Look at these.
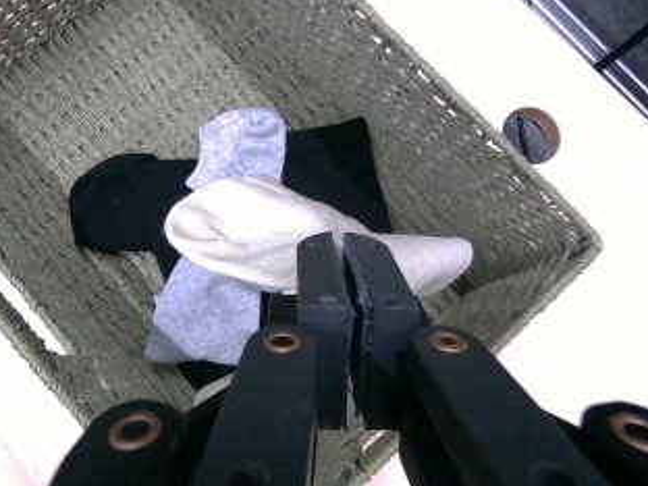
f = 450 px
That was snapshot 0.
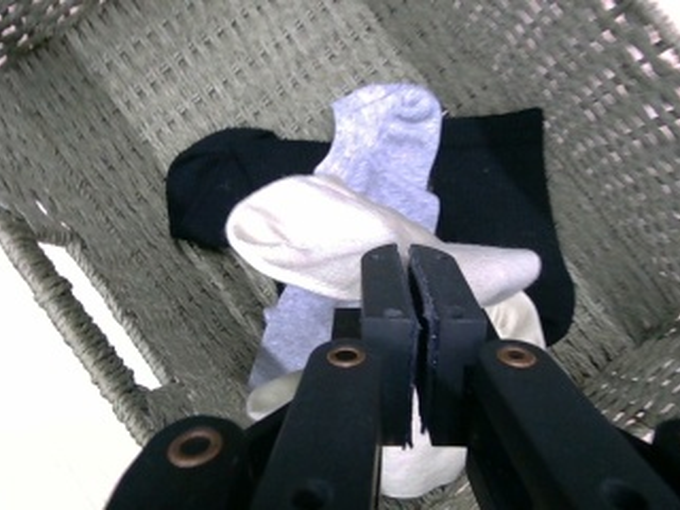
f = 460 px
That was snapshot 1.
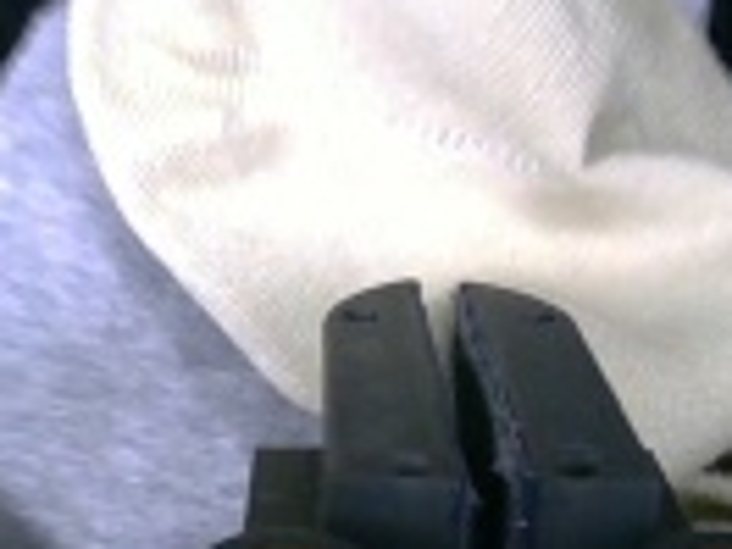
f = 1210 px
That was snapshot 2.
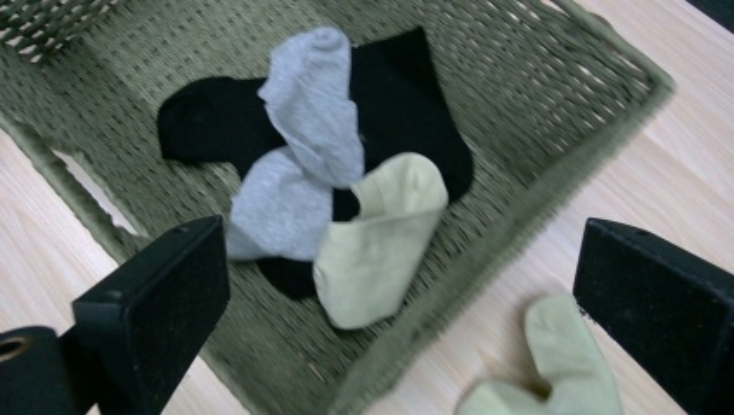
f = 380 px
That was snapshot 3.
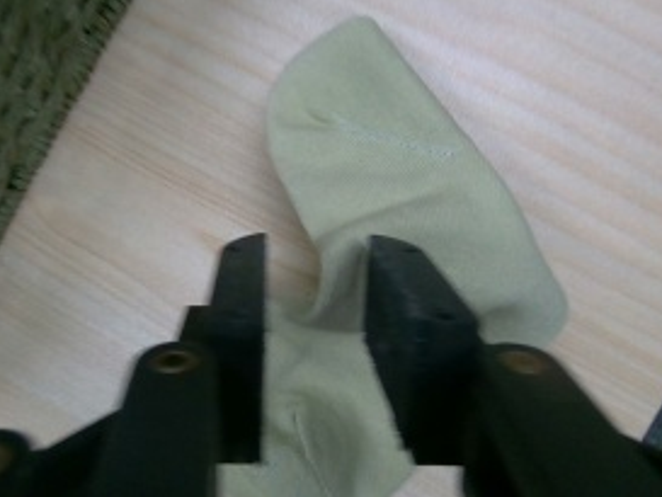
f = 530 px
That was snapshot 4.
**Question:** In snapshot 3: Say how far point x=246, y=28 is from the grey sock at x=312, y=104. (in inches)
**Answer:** 4.3 in

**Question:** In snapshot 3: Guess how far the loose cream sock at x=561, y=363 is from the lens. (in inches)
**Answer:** 10.2 in

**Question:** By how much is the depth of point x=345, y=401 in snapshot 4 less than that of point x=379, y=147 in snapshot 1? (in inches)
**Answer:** 4.5 in

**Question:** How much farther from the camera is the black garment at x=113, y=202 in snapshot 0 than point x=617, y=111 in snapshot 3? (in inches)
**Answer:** 4.4 in

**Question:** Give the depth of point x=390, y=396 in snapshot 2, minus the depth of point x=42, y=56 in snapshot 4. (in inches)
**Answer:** -1.4 in

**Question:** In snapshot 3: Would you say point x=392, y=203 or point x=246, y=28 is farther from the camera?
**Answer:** Point x=246, y=28

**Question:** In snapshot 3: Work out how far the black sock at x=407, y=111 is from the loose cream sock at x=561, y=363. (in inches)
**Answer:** 8.5 in

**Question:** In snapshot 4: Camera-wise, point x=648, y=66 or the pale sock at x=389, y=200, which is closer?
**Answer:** The pale sock at x=389, y=200

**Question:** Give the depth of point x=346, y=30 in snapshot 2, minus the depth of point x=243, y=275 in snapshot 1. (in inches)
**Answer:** -7.1 in

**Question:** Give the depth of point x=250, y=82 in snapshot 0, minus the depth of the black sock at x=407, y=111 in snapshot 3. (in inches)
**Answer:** 2.3 in

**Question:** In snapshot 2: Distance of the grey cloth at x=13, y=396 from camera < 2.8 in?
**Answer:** No

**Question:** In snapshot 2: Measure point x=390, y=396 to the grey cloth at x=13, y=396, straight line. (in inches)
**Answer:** 2.6 in

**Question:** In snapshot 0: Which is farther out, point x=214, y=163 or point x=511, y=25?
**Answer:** Point x=511, y=25

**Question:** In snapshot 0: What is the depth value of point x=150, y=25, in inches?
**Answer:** 14.1 in

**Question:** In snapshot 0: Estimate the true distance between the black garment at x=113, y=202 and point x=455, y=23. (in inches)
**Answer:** 12.4 in

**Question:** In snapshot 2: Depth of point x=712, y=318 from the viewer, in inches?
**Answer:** 4.5 in

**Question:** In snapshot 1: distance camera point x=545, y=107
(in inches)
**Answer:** 10.5 in

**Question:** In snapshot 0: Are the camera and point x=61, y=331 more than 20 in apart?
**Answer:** No

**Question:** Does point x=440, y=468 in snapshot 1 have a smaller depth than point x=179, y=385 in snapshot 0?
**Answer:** Yes

